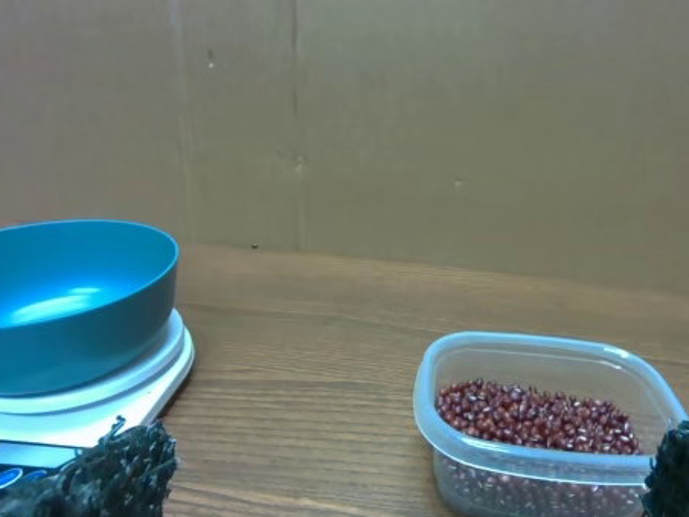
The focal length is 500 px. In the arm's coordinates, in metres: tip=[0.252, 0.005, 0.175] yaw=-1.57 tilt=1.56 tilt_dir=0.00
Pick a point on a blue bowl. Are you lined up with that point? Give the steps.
Blue bowl: at (52, 290)
Spot straight below the gripper: below the image
Offset right in the image ~ -0.287 m
Offset up in the image ~ 0.278 m
Image right, in the arm's axes = (cos(yaw), sin(yaw)) = (cos(-1.57), sin(-1.57)) = (0.001, -1.000)
Image up, in the arm's axes = (-sin(yaw), cos(yaw)) = (1.000, 0.001)
Move = offset right * image right + offset up * image up = -0.287 * (0.001, -1.000) + 0.278 * (1.000, 0.001) = (0.278, 0.287) m
Goal = tip + move = (0.252, 0.005) + (0.278, 0.287) = (0.530, 0.292) m
Length of the move = sqrt(0.278**2 + 0.287**2) = 0.400 m
Lined up (within 0.02 m)? 0.400 >= 0.02, so no
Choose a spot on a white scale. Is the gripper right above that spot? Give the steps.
White scale: at (66, 418)
Spot straight below the gripper: below the image
Offset right in the image ~ -0.212 m
Offset up in the image ~ 0.169 m
Image right, in the arm's axes = (cos(yaw), sin(yaw)) = (cos(-1.57), sin(-1.57)) = (0.001, -1.000)
Image up, in the arm's axes = (-sin(yaw), cos(yaw)) = (1.000, 0.001)
Move = offset right * image right + offset up * image up = -0.212 * (0.001, -1.000) + 0.169 * (1.000, 0.001) = (0.169, 0.212) m
Goal = tip + move = (0.252, 0.005) + (0.169, 0.212) = (0.421, 0.217) m
Length of the move = sqrt(0.169**2 + 0.212**2) = 0.271 m
Lined up (within 0.02 m)? 0.271 >= 0.02, so no
